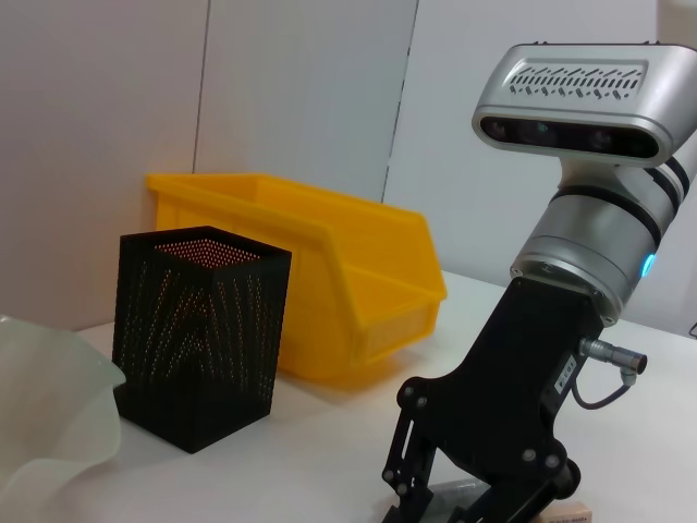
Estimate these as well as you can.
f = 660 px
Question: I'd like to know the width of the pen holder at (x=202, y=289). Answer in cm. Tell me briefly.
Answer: About 9.7 cm, judging by the image.

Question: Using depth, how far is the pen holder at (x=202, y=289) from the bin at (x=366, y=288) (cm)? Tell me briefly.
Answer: About 24.8 cm.

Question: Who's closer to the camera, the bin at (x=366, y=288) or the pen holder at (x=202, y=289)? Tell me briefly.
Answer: The nearer one is the pen holder.

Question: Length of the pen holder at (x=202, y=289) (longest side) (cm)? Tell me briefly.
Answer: Probably 14.3 cm.

